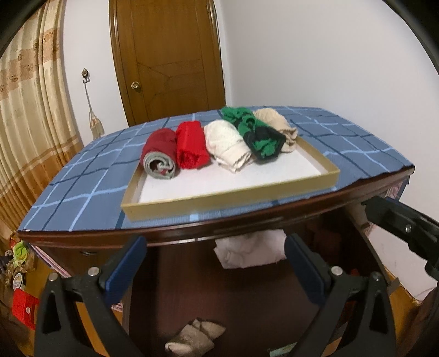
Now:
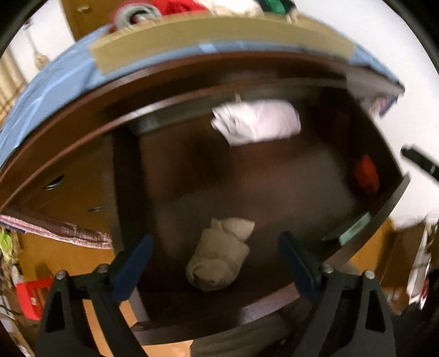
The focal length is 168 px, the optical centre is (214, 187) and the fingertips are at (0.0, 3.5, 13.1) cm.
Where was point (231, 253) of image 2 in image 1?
[198, 344]
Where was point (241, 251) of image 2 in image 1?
[207, 344]
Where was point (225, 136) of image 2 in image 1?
[220, 260]
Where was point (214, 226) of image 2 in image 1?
[194, 324]
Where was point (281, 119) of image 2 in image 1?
[270, 248]
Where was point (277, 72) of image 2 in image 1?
[254, 222]
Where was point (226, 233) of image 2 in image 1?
[201, 330]
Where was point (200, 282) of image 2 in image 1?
[172, 354]
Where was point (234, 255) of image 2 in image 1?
[200, 346]
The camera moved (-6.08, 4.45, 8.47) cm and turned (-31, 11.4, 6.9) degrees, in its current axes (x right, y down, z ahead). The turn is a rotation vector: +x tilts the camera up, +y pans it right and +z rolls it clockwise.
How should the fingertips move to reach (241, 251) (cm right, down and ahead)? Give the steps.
In image 1: (207, 344)
Lens distortion: too large to triangulate
Depth by eye ~ 16.7 cm
Right of the camera ~ 2.8 cm
Down from the camera ~ 6.7 cm
Offset = (right, down, depth) - fingertips = (2.8, 6.7, 16.7) - (0.0, 3.5, 13.1) = (2.8, 3.2, 3.6) cm
Would the fingertips close on that exact spot? no
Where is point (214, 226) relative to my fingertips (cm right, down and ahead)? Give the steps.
In image 1: (194, 324)
Lens distortion: noticeable, but triangulation still works here
Corrected for the turn = (194, 324) rotated by (31, -11.4, -6.9) degrees = (176, 216)
Disparity in x = 176 - 214 = -38 px
Pixels from centre = 176 - 214 = -38 px
Depth = (focal length * move right - pixels from centre * move ahead) / disparity = (168 * (-6.08) - (-38) * 8.47) / (-38) = (-1021.44 - (-321.86)) / (-38) = -699.58 / (-38) = 18.4 cm
Right of the camera = (x - centre x) * depth / focal length = (214 - 214) * 18.4 / 168 = 0.0 cm
Down from the camera = (y - centre y) * depth / focal length = (226 - 187) * 18.4 / 168 = 4.3 cm
Offset = (right, down, depth) - fingertips = (0.0, 4.3, 18.4) - (0.0, 3.5, 13.1) = (0.0, 0.8, 5.3) cm
Would the fingertips close on that exact spot? no
